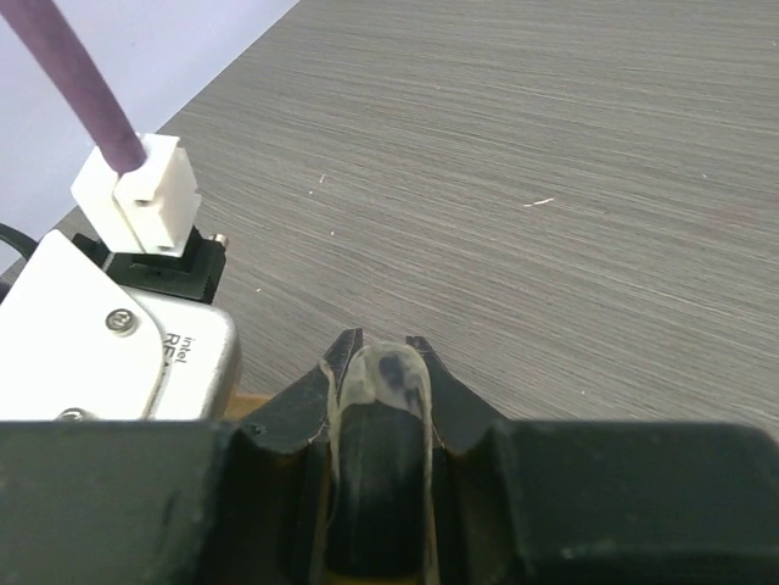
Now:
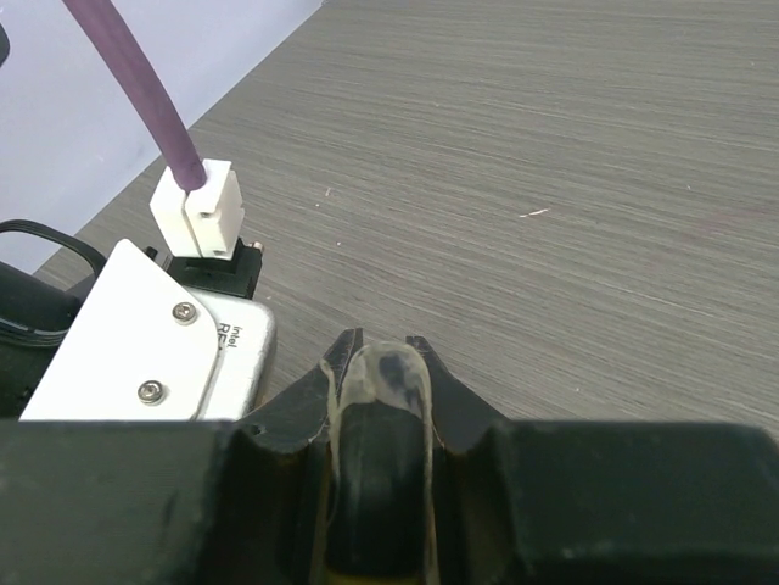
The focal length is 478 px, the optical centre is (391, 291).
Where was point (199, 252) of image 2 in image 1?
[140, 248]
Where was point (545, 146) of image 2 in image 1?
[552, 132]
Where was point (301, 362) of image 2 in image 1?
[292, 359]
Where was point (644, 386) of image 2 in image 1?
[655, 390]
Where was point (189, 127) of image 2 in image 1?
[179, 110]
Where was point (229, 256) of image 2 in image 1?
[179, 252]
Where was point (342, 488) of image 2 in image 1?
on the gripper
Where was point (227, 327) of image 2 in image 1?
[175, 338]
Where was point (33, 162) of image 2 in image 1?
[14, 145]
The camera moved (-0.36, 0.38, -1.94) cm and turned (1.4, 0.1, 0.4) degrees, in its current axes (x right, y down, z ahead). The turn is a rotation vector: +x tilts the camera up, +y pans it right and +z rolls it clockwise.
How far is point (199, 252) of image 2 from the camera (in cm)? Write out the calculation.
In image 1: (140, 248)
Lens distortion: small
Without the rotation = (140, 248) rotated by (-1.4, -0.1, -0.4) degrees = (139, 261)
Parallax in x = 139 - 199 = -60 px
Pixels from centre = 139 - 391 = -252 px
Depth = (focal length * move right - pixels from centre * move ahead) / parallax = (478 * (-0.36) - (-252) * (-1.94)) / (-60) = (-172.08 - 488.88) / (-60) = -660.96 / (-60) = 11.0 cm
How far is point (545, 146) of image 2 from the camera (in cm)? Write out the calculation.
In image 1: (552, 132)
Lens distortion: small
Without the rotation = (552, 132) rotated by (-1.4, -0.1, -0.4) degrees = (549, 144)
Parallax in x = 549 - 545 = 4 px, too small to triangulate
Estimated depth: about 41.3 cm
